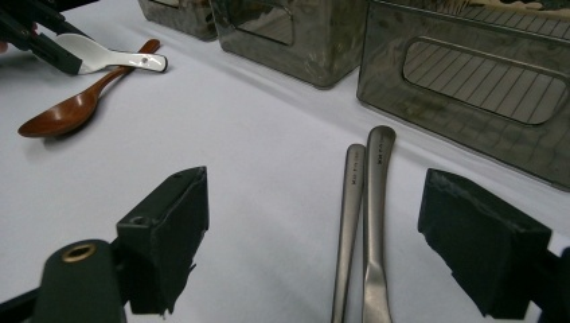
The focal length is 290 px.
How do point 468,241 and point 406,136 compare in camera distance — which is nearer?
point 468,241

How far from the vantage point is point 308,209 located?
171 mm

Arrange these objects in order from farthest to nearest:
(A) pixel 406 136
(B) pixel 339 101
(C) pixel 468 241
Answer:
(B) pixel 339 101 → (A) pixel 406 136 → (C) pixel 468 241

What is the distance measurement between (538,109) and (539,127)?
7.2 centimetres

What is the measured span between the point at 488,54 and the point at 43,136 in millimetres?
304

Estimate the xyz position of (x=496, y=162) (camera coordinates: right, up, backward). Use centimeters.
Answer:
(13.3, 0.0, -18.1)

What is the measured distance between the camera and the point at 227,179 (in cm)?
19.3

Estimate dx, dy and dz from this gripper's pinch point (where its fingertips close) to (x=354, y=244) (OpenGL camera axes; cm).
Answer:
(2.8, -3.7, -4.0)

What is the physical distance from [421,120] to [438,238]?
136mm

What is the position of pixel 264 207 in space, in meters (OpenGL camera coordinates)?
(-0.012, -0.028, -0.174)

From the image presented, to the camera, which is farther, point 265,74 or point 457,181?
point 265,74

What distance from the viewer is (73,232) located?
17.6 centimetres

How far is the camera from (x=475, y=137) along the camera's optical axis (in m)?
0.184

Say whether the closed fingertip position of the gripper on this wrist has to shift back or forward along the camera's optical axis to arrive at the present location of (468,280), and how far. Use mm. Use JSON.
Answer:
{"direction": "back", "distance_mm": 37}

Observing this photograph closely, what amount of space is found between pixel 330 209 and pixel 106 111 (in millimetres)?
222

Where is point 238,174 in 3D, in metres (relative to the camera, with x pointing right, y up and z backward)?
(-0.031, -0.008, -0.195)

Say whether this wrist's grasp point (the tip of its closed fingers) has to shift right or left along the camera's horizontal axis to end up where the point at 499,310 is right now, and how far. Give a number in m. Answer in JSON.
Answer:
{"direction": "right", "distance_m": 0.041}

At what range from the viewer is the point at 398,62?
0.190m

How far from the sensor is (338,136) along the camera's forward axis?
210 mm

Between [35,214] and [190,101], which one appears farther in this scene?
[190,101]

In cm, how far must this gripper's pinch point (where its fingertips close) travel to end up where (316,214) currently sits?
6.1

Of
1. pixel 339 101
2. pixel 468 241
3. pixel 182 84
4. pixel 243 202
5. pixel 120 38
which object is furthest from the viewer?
pixel 120 38

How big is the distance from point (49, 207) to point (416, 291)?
22.6 cm

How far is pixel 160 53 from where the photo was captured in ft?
1.098

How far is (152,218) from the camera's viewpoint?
64 millimetres

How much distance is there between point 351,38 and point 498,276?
0.707 ft

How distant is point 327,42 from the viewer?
0.730 feet
